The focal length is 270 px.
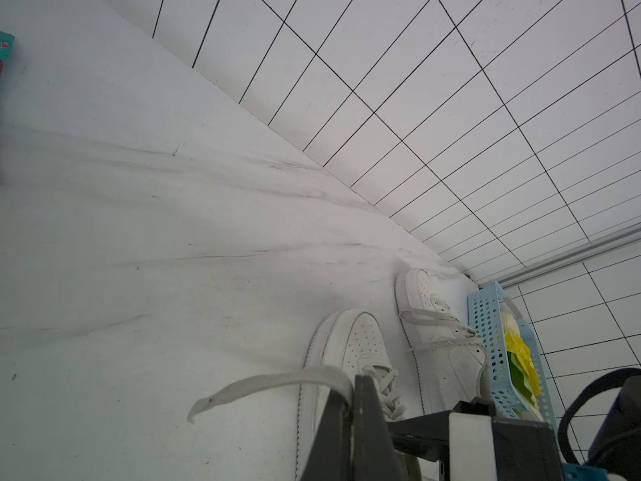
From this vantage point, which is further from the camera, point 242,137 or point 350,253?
point 350,253

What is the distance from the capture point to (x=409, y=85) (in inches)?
16.15

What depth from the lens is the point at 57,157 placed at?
0.254 metres

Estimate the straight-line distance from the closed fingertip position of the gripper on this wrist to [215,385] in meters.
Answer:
0.207

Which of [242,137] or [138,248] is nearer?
[138,248]

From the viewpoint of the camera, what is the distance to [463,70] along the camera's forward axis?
394 mm

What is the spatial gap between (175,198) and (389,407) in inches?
12.32

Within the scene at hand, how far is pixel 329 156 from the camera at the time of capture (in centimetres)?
50.6

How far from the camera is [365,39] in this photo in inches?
14.31

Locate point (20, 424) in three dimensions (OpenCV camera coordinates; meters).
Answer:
(-0.188, 0.108, 0.181)

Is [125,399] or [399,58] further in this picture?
[399,58]

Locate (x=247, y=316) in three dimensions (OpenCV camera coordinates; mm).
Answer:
(-79, 80, 304)

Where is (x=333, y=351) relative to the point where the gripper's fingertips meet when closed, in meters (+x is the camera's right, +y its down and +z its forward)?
(0.011, 0.068, 0.211)

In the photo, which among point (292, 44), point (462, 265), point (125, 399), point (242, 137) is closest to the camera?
point (125, 399)

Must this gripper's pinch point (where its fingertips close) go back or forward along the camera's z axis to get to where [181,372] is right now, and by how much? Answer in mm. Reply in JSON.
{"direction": "forward", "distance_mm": 150}

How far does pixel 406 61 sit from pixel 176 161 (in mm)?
337

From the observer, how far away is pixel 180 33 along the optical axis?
0.364 m

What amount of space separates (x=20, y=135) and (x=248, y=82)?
255mm

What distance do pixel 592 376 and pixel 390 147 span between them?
25.79 inches

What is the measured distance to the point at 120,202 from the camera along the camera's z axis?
0.892 feet

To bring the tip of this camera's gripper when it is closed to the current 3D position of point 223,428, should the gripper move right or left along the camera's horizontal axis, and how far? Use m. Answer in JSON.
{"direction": "left", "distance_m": 0.092}

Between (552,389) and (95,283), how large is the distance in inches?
34.63

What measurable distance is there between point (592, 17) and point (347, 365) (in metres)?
0.529

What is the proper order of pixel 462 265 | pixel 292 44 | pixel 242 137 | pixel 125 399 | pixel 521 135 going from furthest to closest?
pixel 462 265, pixel 521 135, pixel 242 137, pixel 292 44, pixel 125 399

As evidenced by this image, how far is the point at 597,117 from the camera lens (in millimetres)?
425

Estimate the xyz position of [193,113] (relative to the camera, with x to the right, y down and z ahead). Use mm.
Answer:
(-169, -160, 375)

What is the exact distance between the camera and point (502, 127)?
45.2cm
